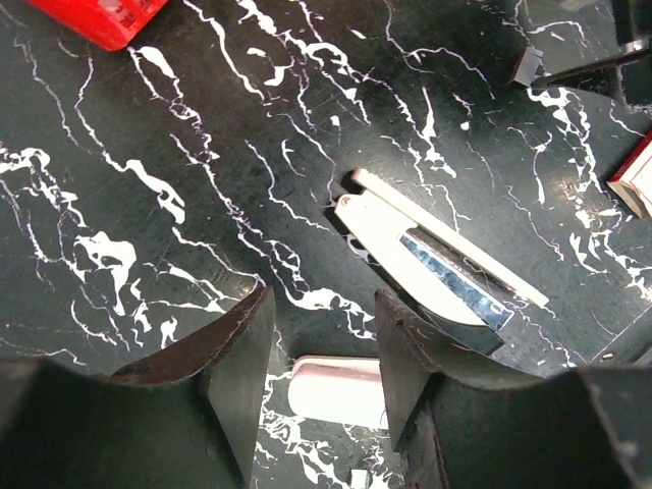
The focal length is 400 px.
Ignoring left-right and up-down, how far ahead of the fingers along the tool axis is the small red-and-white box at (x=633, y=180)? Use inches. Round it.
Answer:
5
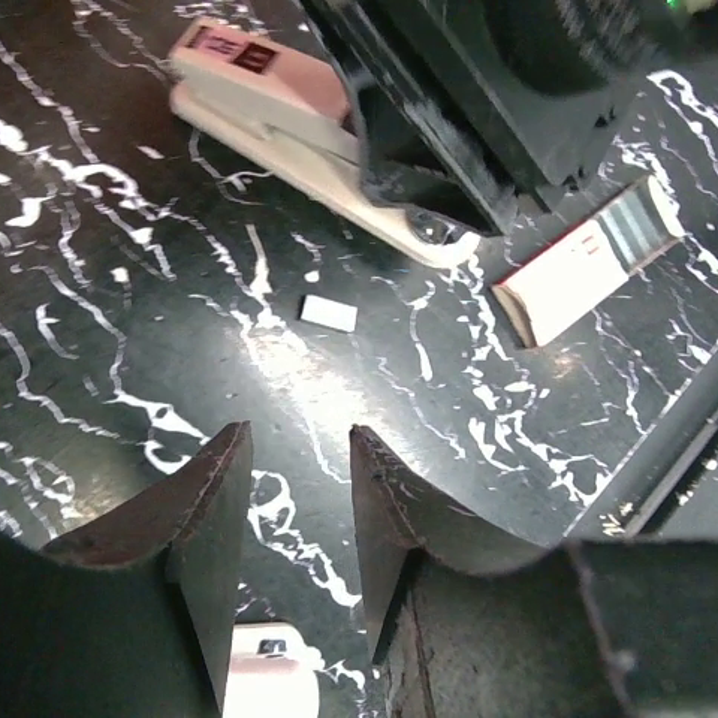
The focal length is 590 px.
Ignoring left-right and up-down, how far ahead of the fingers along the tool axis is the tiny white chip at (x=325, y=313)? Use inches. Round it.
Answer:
5
